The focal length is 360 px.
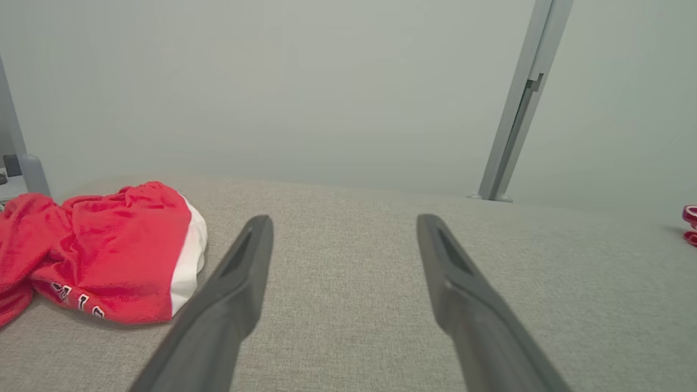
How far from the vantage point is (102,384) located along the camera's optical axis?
19.9 centimetres

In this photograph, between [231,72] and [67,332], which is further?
[231,72]

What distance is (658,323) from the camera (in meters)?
0.28

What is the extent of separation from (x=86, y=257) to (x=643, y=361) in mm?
395

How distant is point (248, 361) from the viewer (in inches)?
8.61

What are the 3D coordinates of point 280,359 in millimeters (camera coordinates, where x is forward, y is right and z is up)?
(221, -42, -101)

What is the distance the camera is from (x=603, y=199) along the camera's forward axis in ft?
2.57

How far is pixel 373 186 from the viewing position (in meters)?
0.75

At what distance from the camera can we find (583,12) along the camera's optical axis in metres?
0.62

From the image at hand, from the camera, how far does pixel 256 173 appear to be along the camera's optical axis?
2.400 ft

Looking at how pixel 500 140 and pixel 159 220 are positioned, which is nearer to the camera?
pixel 159 220

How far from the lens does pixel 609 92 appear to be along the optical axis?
67.9cm

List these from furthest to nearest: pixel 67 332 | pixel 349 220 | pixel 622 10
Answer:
pixel 622 10
pixel 349 220
pixel 67 332

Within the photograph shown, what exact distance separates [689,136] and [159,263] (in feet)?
3.18

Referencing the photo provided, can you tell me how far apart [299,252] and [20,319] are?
198 millimetres

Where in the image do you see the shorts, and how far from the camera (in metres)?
(99, 249), 0.261 metres

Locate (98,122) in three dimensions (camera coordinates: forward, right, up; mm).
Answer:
(689, -479, 140)

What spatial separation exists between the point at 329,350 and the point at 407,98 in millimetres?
541
